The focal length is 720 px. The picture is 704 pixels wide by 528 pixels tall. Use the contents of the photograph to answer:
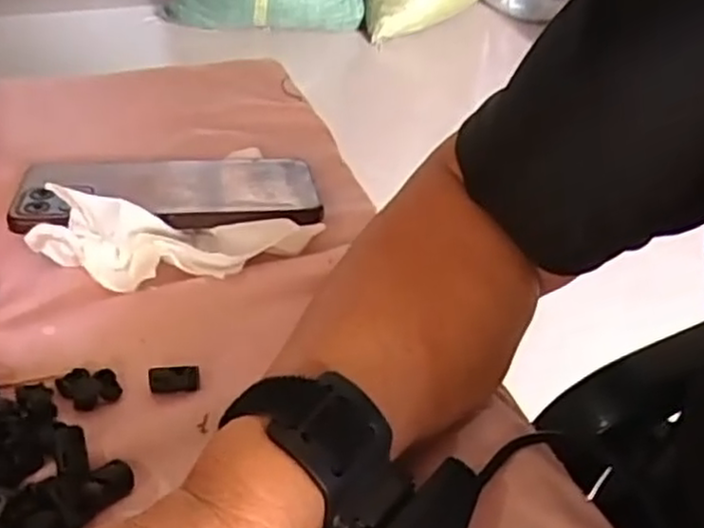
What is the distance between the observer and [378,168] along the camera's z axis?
67.76 inches

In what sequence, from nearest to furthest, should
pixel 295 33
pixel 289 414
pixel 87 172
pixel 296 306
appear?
pixel 289 414 < pixel 296 306 < pixel 87 172 < pixel 295 33

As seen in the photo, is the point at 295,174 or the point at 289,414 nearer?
the point at 289,414

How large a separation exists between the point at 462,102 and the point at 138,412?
5.406ft

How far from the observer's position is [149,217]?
36.0 cm

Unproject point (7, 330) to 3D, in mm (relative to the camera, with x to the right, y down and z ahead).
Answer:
(-159, 30, 325)

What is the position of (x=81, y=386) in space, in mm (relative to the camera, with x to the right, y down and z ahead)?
(-117, 53, 303)

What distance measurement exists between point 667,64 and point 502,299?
0.362ft

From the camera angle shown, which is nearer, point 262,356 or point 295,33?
point 262,356

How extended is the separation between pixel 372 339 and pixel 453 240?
0.062 meters

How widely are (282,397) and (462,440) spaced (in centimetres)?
10.7

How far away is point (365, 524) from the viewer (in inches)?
9.51

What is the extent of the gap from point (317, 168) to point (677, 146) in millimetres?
211

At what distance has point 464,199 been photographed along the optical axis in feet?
1.074

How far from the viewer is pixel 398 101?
5.738ft

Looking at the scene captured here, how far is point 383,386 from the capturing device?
0.893ft

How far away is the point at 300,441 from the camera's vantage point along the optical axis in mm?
232

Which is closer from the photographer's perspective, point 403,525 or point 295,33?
point 403,525

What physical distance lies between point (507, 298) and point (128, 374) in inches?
6.78

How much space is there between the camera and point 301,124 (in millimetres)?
488

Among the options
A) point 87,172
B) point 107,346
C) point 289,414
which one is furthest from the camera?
point 87,172

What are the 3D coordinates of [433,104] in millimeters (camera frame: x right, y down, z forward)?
(193, -380, 1789)

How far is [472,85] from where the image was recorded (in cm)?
187.5
